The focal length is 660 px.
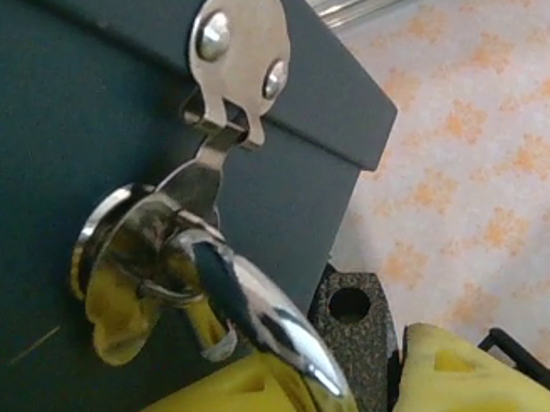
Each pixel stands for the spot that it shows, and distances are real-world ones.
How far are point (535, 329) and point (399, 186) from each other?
0.22m

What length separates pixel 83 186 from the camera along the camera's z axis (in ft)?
0.23

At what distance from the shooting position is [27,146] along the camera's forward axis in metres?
0.06

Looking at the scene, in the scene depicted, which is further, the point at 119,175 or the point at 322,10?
the point at 322,10

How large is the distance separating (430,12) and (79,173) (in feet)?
2.69

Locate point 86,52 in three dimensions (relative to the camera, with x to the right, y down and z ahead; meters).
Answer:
(-0.019, -0.015, 0.066)

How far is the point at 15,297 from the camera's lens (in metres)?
0.07

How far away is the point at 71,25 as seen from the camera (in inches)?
2.50

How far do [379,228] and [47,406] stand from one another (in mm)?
740

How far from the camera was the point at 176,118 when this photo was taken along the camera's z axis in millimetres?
81

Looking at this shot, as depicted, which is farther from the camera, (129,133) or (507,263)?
(507,263)

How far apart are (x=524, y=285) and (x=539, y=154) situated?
0.498ft

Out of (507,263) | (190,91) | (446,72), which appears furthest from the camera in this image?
(446,72)

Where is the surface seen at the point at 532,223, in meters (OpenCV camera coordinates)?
(0.293, 0.021, 0.729)

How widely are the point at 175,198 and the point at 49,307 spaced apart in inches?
0.76

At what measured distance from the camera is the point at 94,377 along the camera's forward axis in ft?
0.26

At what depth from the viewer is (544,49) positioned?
75.7 centimetres

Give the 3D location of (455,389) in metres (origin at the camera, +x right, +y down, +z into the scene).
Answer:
(0.021, 0.021, 0.076)

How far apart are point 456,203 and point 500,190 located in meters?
0.05

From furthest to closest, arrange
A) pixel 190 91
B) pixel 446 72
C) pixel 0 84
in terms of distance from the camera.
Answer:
pixel 446 72
pixel 190 91
pixel 0 84

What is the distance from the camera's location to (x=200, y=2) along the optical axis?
0.251ft

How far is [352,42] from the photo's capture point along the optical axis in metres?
0.86

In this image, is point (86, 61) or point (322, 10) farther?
point (322, 10)
